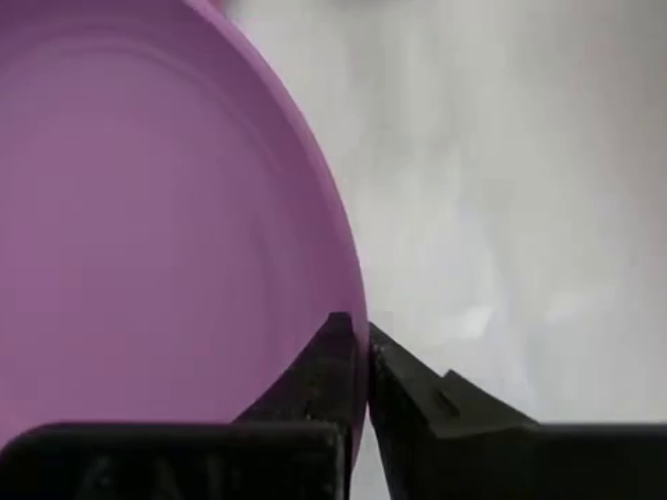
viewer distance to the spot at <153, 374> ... 14.1cm
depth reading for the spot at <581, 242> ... 26.3cm
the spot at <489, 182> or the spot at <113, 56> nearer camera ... the spot at <113, 56>
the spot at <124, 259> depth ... 13.7cm
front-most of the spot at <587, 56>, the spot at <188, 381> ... the spot at <188, 381>
